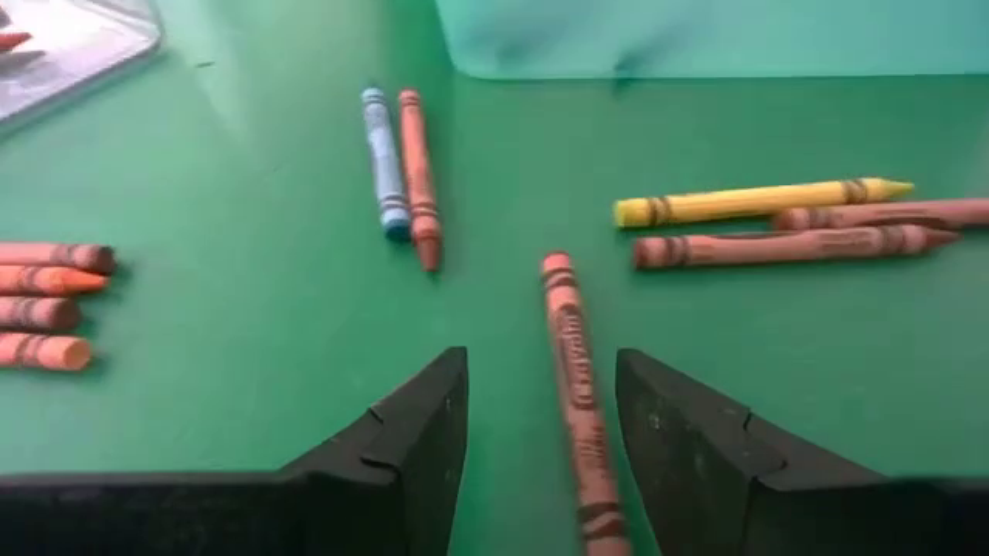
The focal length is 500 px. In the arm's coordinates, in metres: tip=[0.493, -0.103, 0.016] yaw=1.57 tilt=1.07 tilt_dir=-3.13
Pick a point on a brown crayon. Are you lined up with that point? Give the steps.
Brown crayon: at (598, 511)
Going straight down, the gripper lands at: (542, 400)
Error right in the image ≈ 0.010 m
Error up in the image ≈ -0.026 m
Image right, in the arm's axes = (cos(yaw), sin(yaw)) = (cos(1.57), sin(1.57)) = (0.001, 1.000)
Image up, in the arm's axes = (-sin(yaw), cos(yaw)) = (-1.000, 0.001)
Move = error right × image right + error up × image up = 0.010 × (0.001, 1.000) + (-0.026) × (-1.000, 0.001) = (0.026, 0.010) m
Goal = tip + move = (0.493, -0.103) + (0.026, 0.010) = (0.519, -0.093) m
Distance to move = √(0.026² + 0.010²) = 0.028 m
Lined up (within 0.02 m)? 0.028 ≥ 0.02, so no
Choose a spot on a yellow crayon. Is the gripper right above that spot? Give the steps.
Yellow crayon: at (696, 207)
Going straight down, the gripper lands at: (542, 400)
Error right in the image ≈ 0.049 m
Error up in the image ≈ 0.057 m
Image right, in the arm's axes = (cos(yaw), sin(yaw)) = (cos(1.57), sin(1.57)) = (0.001, 1.000)
Image up, in the arm's axes = (-sin(yaw), cos(yaw)) = (-1.000, 0.001)
Move = error right × image right + error up × image up = 0.049 × (0.001, 1.000) + 0.057 × (-1.000, 0.001) = (-0.057, 0.049) m
Goal = tip + move = (0.493, -0.103) + (-0.057, 0.049) = (0.436, -0.054) m
Distance to move = √((-0.057)² + 0.049²) = 0.075 m
Lined up (within 0.02 m)? 0.075 ≥ 0.02, so no
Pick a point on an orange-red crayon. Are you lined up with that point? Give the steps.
Orange-red crayon: at (427, 232)
Going straight down, the gripper lands at: (542, 400)
Error right in the image ≈ -0.031 m
Error up in the image ≈ 0.050 m
Image right, in the arm's axes = (cos(yaw), sin(yaw)) = (cos(1.57), sin(1.57)) = (0.001, 1.000)
Image up, in the arm's axes = (-sin(yaw), cos(yaw)) = (-1.000, 0.001)
Move = error right × image right + error up × image up = -0.031 × (0.001, 1.000) + 0.050 × (-1.000, 0.001) = (-0.050, -0.031) m
Goal = tip + move = (0.493, -0.103) + (-0.050, -0.031) = (0.443, -0.134) m
Distance to move = √((-0.050)² + (-0.031)²) = 0.059 m
Lined up (within 0.02 m)? 0.059 ≥ 0.02, so no
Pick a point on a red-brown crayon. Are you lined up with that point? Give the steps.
Red-brown crayon: at (952, 213)
Going straight down, the gripper lands at: (542, 400)
Error right in the image ≈ 0.121 m
Error up in the image ≈ 0.052 m
Image right, in the arm's axes = (cos(yaw), sin(yaw)) = (cos(1.57), sin(1.57)) = (0.001, 1.000)
Image up, in the arm's axes = (-sin(yaw), cos(yaw)) = (-1.000, 0.001)
Move = error right × image right + error up × image up = 0.121 × (0.001, 1.000) + 0.052 × (-1.000, 0.001) = (-0.052, 0.121) m
Goal = tip + move = (0.493, -0.103) + (-0.052, 0.121) = (0.441, 0.018) m
Distance to move = √((-0.052)² + 0.121²) = 0.132 m
Lined up (within 0.02 m)? 0.132 ≥ 0.02, so no
